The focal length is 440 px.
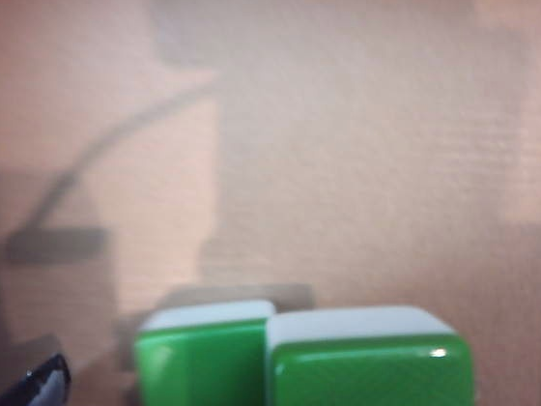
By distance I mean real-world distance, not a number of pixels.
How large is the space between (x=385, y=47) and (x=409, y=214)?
0.148ft

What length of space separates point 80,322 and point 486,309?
11.3cm

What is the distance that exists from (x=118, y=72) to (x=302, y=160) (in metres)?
0.053

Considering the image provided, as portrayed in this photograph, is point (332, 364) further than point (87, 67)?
No

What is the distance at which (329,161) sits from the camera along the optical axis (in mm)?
119

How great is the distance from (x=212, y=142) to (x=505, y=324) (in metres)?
0.097

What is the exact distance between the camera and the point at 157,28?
11.4 cm

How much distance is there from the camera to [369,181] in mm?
119

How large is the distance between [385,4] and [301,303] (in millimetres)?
84

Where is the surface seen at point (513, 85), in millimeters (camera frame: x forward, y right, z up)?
(118, 66, 32)

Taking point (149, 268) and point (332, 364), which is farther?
point (149, 268)

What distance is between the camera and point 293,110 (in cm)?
11.7

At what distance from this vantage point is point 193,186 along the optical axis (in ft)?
0.391

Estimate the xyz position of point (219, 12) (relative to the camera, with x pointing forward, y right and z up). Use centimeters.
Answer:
(11.4, -1.3, 4.9)

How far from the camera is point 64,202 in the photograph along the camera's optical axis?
0.391ft

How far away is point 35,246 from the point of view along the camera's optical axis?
0.120 m

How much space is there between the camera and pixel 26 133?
0.117 m

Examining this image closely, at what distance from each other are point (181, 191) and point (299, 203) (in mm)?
32

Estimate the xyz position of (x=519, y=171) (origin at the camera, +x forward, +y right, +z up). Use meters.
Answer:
(0.120, 0.069, 0.009)

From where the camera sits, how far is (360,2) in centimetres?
11.4

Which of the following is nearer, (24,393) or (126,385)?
(24,393)
